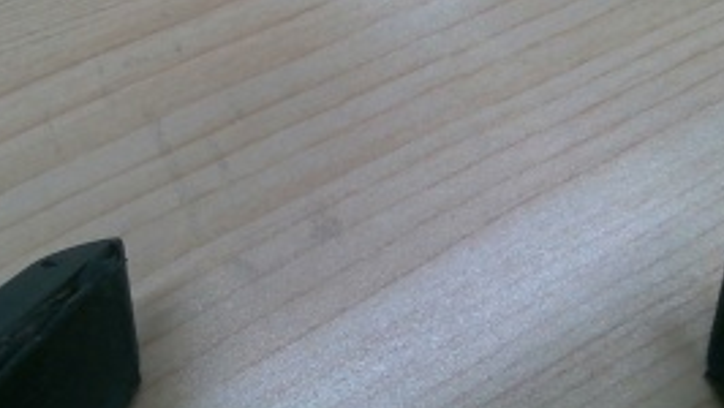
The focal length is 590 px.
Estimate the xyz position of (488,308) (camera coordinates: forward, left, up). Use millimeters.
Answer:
(101, -22, -18)

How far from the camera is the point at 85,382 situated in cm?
7.3

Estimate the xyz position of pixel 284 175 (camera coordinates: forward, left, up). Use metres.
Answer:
(0.114, 0.015, 0.005)

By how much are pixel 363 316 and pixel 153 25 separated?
0.268ft

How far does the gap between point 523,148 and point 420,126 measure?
2.1 centimetres

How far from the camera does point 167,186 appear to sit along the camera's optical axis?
4.45 inches

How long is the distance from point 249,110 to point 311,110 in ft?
0.04

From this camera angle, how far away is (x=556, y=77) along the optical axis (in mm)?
125

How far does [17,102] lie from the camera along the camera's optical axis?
123mm

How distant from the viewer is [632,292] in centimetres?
10.2

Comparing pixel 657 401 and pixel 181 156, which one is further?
pixel 181 156

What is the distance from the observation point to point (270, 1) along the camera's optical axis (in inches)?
5.34

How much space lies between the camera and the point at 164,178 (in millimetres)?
114

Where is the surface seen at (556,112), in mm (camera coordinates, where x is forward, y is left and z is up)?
(120, -39, 18)

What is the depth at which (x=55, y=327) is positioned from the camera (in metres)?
0.07

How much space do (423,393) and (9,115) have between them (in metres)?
0.10

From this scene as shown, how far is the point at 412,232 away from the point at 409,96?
0.102 ft

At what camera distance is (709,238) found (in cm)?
10.7

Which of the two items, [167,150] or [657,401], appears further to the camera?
[167,150]

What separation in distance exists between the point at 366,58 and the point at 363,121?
1.6cm

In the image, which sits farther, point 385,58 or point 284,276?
point 385,58
